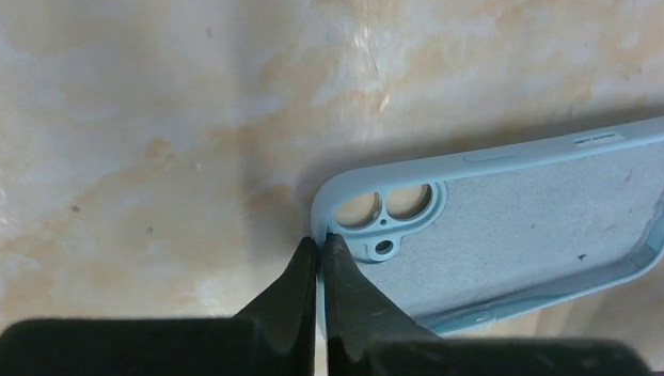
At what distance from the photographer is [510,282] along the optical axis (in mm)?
186

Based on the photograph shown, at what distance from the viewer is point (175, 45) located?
0.111 metres

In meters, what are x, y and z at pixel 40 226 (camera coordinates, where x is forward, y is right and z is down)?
(0.123, -0.079, 0.011)

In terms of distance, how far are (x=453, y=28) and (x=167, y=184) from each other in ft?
0.302

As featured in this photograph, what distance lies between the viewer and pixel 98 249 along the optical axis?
0.430 ft

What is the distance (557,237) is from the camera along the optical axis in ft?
0.593

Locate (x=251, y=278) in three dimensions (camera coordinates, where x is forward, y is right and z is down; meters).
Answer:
(0.153, -0.027, 0.030)

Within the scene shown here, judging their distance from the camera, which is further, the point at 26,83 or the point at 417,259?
the point at 417,259

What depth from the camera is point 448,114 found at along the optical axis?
0.145m

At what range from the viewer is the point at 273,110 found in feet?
0.416

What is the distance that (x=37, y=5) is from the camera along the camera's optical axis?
0.323ft

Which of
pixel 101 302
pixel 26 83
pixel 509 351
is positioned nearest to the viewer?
pixel 509 351

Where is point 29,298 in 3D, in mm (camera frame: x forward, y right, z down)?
(132, -89, 32)

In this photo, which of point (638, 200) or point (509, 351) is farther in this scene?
point (638, 200)

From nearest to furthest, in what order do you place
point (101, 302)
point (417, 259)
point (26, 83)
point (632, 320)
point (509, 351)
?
point (509, 351), point (26, 83), point (101, 302), point (417, 259), point (632, 320)

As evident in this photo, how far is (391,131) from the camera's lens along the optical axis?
14.2 cm

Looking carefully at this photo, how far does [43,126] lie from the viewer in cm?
11.1

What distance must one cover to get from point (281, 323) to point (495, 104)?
0.104 metres

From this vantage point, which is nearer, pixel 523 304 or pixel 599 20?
pixel 599 20

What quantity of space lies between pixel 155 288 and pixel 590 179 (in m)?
0.157

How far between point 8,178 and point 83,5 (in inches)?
1.91

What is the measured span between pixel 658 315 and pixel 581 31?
18.6cm

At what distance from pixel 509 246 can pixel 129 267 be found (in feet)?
0.439
